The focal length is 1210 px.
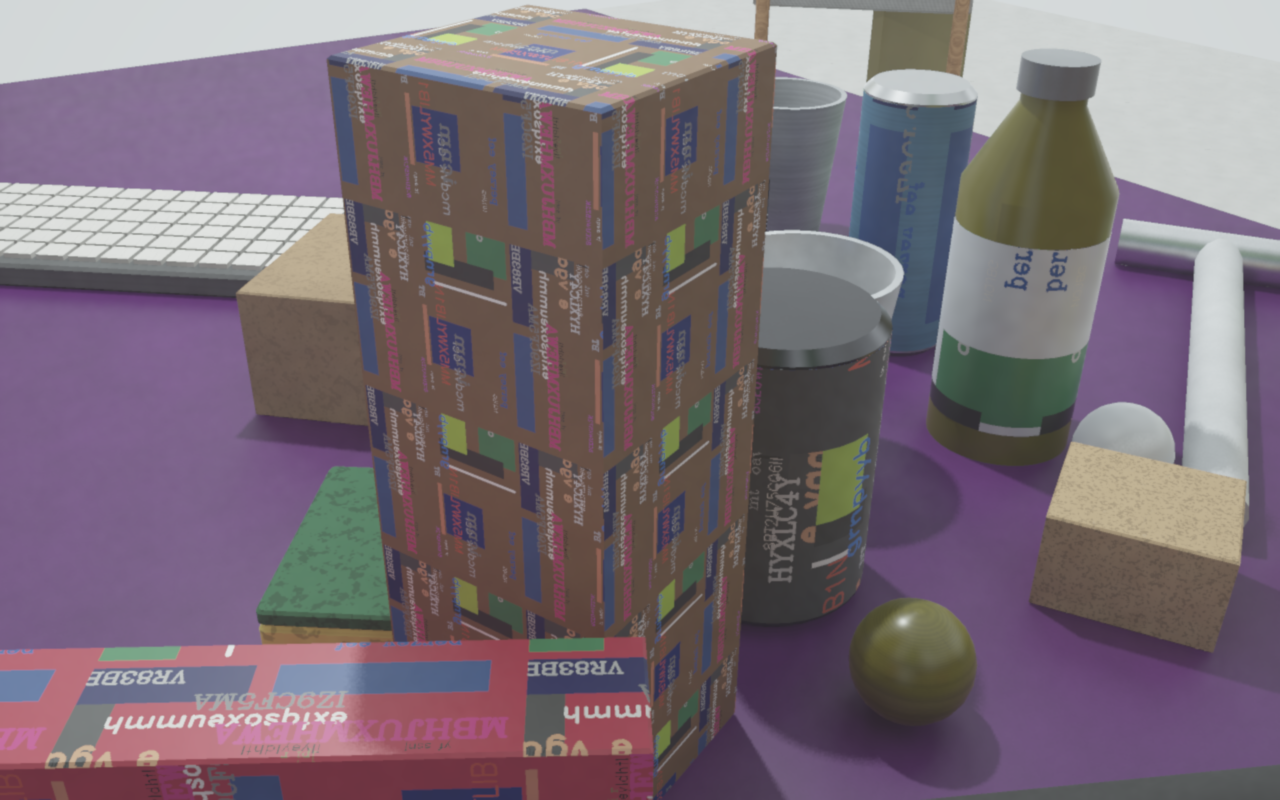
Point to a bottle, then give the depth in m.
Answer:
[1025,271], 0.484 m

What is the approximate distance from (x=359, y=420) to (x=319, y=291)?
0.201 ft

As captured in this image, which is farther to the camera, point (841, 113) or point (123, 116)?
point (123, 116)

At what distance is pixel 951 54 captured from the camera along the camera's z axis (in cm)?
235.8

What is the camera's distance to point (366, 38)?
4.032 ft

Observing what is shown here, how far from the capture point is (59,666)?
27.0 centimetres

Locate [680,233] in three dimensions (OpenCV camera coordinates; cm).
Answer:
(0.9, -3.8, 27.6)

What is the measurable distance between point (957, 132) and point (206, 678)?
16.68 inches

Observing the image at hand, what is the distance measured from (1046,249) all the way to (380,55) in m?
0.300

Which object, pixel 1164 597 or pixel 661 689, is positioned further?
pixel 1164 597

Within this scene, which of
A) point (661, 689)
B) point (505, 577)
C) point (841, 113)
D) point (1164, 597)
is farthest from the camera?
point (841, 113)

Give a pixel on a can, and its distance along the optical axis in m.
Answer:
[913,188], 0.570 m

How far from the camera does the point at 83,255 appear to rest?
680 millimetres

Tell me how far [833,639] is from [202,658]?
0.227 m

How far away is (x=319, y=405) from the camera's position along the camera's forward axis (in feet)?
1.803

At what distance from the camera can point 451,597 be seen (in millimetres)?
330

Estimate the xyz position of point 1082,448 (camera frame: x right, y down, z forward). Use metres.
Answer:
(0.169, 0.019, 0.465)

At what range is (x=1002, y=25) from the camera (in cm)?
532.5

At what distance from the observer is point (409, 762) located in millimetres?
248
